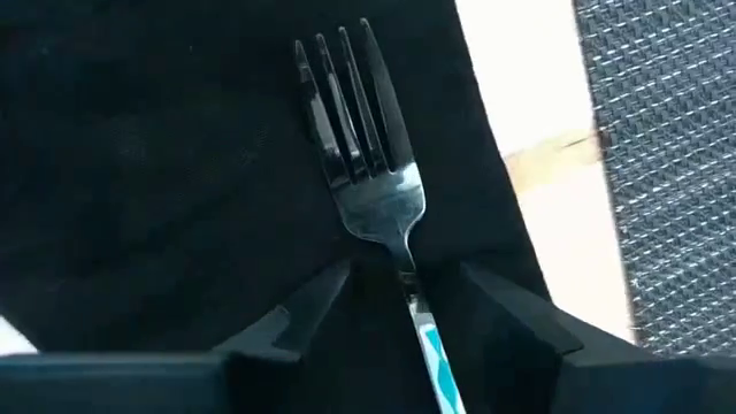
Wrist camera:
Lining the jaws up with the fork at (370, 183) requires a translation of 0.4 inches left and 1.2 inches up.
